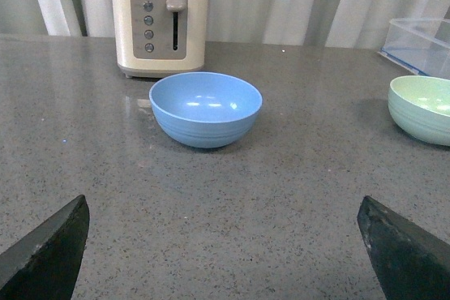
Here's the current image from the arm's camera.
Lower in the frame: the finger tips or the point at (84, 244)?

the point at (84, 244)

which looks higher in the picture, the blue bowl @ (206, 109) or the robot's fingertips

the blue bowl @ (206, 109)

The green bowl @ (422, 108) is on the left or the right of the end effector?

right

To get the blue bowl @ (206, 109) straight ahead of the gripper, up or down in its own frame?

down

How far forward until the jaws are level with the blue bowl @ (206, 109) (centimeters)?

about 32.8 centimeters

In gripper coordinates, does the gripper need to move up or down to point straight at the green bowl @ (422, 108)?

down

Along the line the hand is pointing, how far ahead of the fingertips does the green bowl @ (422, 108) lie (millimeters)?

about 278 millimeters

